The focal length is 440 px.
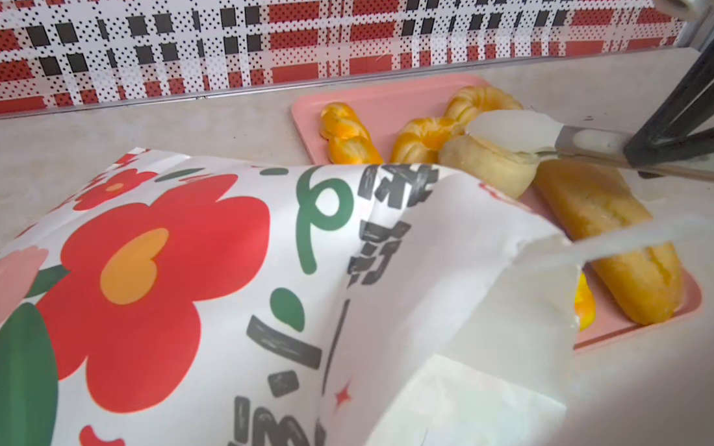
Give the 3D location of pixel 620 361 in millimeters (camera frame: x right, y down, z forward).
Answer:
(197, 99, 343)

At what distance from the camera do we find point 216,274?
137 mm

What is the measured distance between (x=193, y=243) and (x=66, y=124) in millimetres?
451

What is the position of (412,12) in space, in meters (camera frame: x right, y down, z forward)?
(0.074, -0.273, 0.645)

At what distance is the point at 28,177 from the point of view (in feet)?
1.373

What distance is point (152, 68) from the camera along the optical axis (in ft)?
1.831

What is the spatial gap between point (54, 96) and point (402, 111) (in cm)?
43.8

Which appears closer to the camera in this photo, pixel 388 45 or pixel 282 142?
pixel 282 142

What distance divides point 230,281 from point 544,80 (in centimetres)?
62.3

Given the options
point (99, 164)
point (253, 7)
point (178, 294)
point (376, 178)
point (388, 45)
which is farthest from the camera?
point (388, 45)

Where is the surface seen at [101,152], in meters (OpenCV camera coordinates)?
(-0.278, -0.071, 0.455)

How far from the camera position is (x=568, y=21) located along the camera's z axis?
2.404ft

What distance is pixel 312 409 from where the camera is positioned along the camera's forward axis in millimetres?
114

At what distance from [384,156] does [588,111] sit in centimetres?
29.3

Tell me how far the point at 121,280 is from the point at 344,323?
7.9 cm

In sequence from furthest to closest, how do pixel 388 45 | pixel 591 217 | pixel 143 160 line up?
pixel 388 45 > pixel 591 217 > pixel 143 160

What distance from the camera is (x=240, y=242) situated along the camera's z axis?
143mm

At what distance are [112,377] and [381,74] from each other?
622 mm

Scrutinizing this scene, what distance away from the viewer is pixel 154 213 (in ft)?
0.525

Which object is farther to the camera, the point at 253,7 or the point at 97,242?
the point at 253,7

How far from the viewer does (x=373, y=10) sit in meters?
0.622

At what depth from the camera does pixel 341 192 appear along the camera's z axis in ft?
0.499
